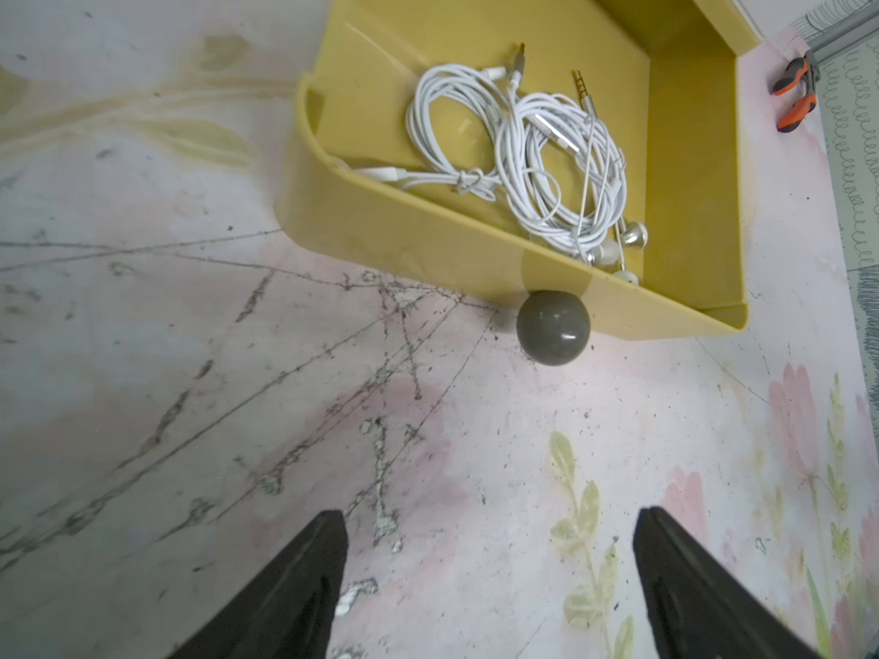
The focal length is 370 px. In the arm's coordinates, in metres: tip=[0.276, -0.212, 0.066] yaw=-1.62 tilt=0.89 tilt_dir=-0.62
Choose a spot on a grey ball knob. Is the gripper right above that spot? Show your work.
Grey ball knob: at (552, 326)
Where the gripper would land: (414, 496)
Gap right in the picture ≈ 0.033 m
Gap up in the picture ≈ 0.057 m
Picture right, in the arm's axes = (cos(yaw), sin(yaw)) = (cos(-1.62), sin(-1.62)) = (-0.049, -0.999)
Picture up, in the arm's axes = (-sin(yaw), cos(yaw)) = (0.999, -0.049)
Move = gap right · picture right + gap up · picture up = 0.033 · (-0.049, -0.999) + 0.057 · (0.999, -0.049) = (0.055, -0.036) m
New position = tip + move = (0.276, -0.212) + (0.055, -0.036) = (0.331, -0.248) m
Distance to move = √(0.055² + (-0.036)²) = 0.066 m
Lined up (within 0.02 m)? 0.066 ≥ 0.02, so no
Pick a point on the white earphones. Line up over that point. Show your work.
White earphones: at (541, 154)
Where the gripper would land: (414, 496)
Gap right in the picture ≈ 0.057 m
Gap up in the picture ≈ 0.151 m
Picture right, in the arm's axes = (cos(yaw), sin(yaw)) = (cos(-1.62), sin(-1.62)) = (-0.049, -0.999)
Picture up, in the arm's axes = (-sin(yaw), cos(yaw)) = (0.999, -0.049)
Move = gap right · picture right + gap up · picture up = 0.057 · (-0.049, -0.999) + 0.151 · (0.999, -0.049) = (0.148, -0.064) m
New position = tip + move = (0.276, -0.212) + (0.148, -0.064) = (0.424, -0.276) m
Distance to move = √(0.148² + (-0.064)²) = 0.161 m
Lined up before the move (within 0.02 m)? 0.161 ≥ 0.02, so no
